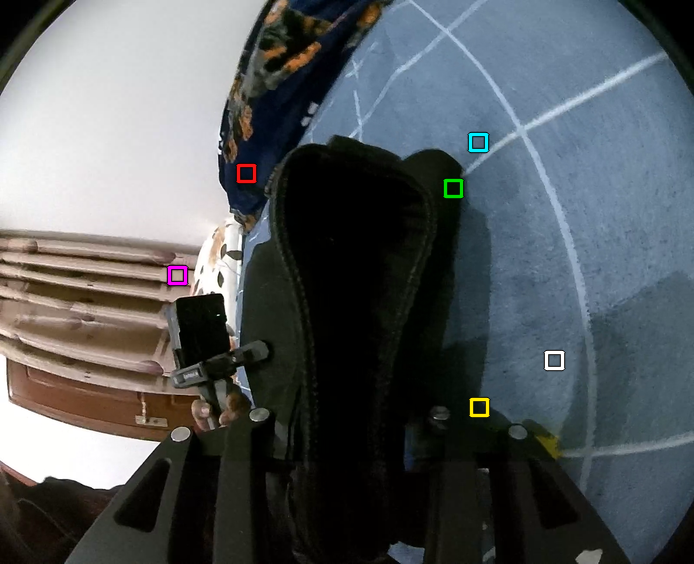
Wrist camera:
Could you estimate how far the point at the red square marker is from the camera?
It's about 49.1 cm away.
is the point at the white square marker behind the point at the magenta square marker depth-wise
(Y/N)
N
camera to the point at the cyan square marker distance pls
10.5 cm.
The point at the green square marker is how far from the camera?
11.4 cm from the camera.
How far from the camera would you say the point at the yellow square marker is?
9.6 cm from the camera.
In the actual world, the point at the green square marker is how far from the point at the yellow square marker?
About 10.0 cm, straight-line.
